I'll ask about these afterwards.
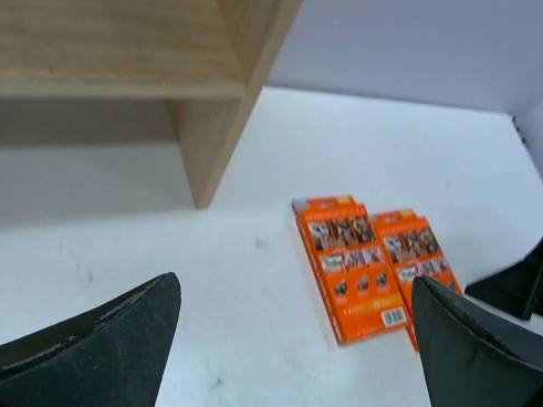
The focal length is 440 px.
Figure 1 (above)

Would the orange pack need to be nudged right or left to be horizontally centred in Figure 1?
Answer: Left
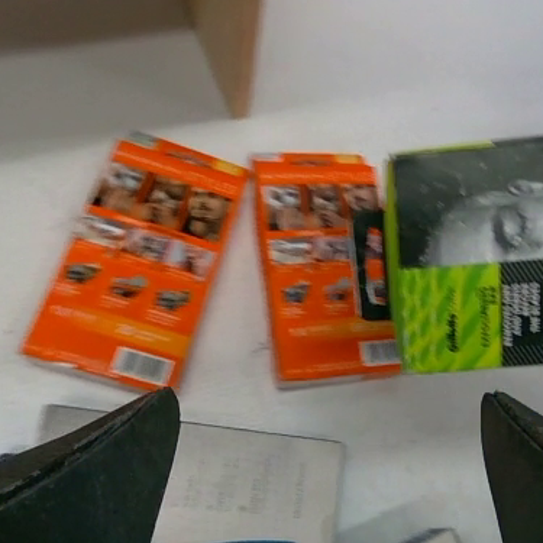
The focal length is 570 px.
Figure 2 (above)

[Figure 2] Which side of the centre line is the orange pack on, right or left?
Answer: Left
